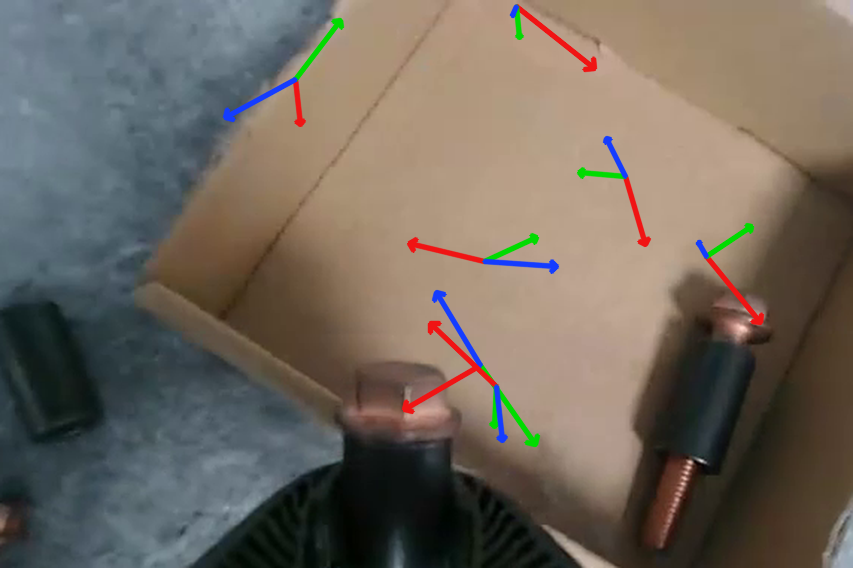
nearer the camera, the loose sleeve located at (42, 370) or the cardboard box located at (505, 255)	loose sleeve
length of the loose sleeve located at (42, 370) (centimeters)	4.0
